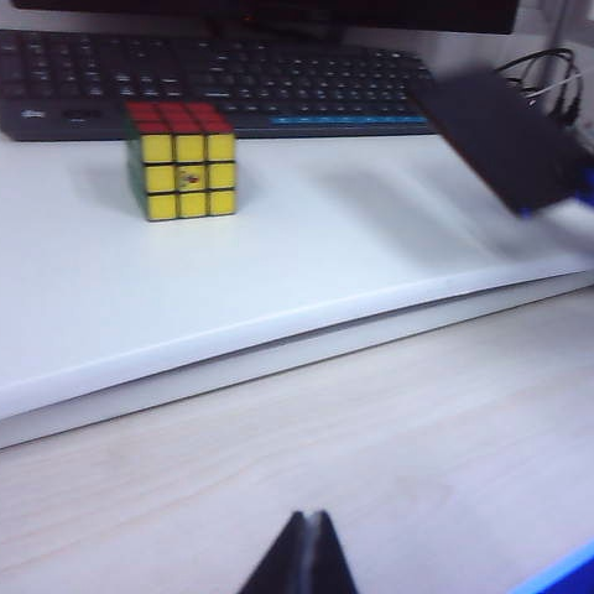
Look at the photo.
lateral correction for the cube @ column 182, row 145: left
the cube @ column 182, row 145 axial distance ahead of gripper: 28cm
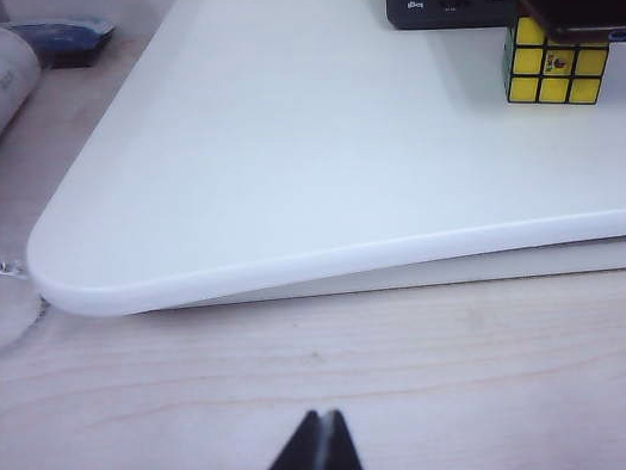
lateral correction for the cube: right
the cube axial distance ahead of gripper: 28cm
